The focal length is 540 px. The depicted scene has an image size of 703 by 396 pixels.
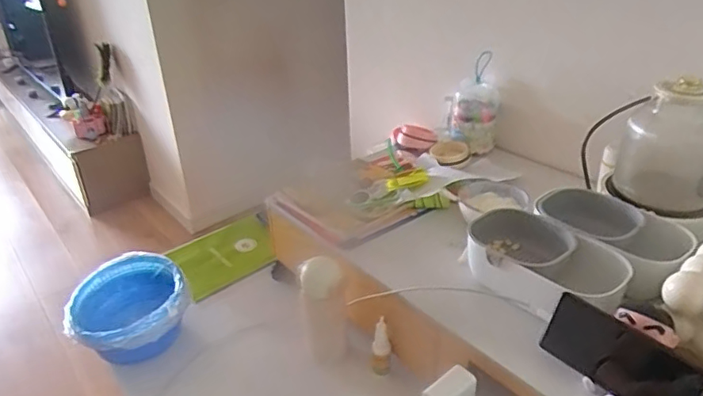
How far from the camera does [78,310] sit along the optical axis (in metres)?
0.908

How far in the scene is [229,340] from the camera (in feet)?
3.077

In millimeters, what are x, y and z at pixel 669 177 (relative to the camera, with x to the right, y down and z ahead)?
(495, -32, 845)

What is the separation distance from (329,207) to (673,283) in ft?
1.836

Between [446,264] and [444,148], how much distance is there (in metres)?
0.368

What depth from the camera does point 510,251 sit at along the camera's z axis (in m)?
0.808

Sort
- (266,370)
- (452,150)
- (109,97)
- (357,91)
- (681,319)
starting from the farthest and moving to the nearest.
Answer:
(109,97), (357,91), (452,150), (266,370), (681,319)

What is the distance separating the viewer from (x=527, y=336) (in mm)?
680

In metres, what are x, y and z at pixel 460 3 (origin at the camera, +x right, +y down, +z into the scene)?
(0.277, -0.494, 1.364)

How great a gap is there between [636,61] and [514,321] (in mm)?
579

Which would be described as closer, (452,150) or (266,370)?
(266,370)

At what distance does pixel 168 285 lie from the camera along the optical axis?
0.980 m

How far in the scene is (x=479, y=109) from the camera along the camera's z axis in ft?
3.625

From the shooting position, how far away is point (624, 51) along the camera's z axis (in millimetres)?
999

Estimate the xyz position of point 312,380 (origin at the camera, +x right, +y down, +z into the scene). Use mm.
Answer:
(-66, 308, 911)

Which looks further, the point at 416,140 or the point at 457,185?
the point at 416,140

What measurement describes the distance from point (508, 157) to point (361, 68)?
0.598m

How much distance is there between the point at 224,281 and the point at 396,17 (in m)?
0.801

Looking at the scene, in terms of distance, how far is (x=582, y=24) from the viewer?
102.4 centimetres

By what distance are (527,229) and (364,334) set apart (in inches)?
11.80

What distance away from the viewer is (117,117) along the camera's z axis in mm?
2643

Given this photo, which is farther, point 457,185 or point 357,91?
point 357,91

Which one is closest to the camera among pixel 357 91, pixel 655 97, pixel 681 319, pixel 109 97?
pixel 681 319
